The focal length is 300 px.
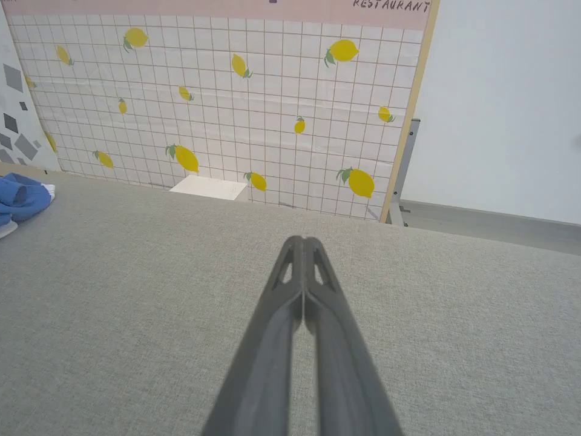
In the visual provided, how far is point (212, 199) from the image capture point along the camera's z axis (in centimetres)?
47.5

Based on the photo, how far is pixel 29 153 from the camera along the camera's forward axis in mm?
1170

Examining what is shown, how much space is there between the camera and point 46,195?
43.4 centimetres

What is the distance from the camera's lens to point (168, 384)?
223 mm

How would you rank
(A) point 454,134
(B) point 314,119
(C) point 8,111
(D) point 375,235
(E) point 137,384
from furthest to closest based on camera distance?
(C) point 8,111
(A) point 454,134
(B) point 314,119
(D) point 375,235
(E) point 137,384

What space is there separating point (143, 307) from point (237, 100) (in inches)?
28.80

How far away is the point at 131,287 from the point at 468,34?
1015 mm

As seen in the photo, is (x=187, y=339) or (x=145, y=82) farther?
(x=145, y=82)

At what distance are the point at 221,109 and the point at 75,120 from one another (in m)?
0.57

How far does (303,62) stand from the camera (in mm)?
781

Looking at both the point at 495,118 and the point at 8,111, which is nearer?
the point at 495,118

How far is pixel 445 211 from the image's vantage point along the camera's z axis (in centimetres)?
109.3

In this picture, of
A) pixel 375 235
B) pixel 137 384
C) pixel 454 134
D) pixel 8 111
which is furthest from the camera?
pixel 8 111

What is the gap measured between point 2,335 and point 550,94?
125.1 centimetres

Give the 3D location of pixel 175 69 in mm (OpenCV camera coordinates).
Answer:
(-334, -433, 867)

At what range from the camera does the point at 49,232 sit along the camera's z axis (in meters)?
0.38

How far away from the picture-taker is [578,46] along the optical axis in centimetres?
76.4

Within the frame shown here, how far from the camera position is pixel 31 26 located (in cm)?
88.8

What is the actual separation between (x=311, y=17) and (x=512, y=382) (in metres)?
0.81

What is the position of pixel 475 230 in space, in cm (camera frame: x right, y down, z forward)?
(68.5, 4.6, 109.3)

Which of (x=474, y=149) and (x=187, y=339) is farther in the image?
(x=474, y=149)

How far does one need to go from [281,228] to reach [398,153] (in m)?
0.57

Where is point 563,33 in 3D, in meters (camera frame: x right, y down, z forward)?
(0.734, -0.497, 0.756)
